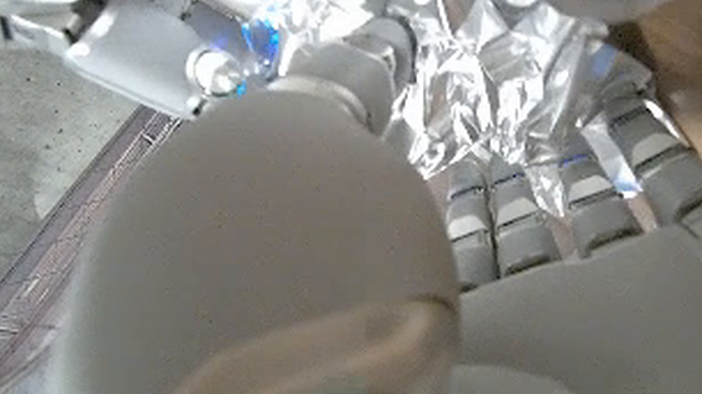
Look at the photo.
### Estimate the distance between the camera and the spot at pixel (x=14, y=319). (in cm)
96.4 centimetres

### Estimate the distance between the camera and the spot at pixel (x=49, y=284). (in cm)
95.0 centimetres

### depth from camera for the spot at pixel (x=40, y=252)
(in cm)
97.7 centimetres

### What is the depth value of the spot at pixel (x=37, y=332), in cm?
93.7 centimetres

### Checking: how far is the spot at pixel (x=28, y=372) from my camera right now, in cm?
89.2 centimetres

### distance the spot at pixel (x=40, y=252) and the spot at pixel (x=37, y=332)
(in cm)
11.9 centimetres

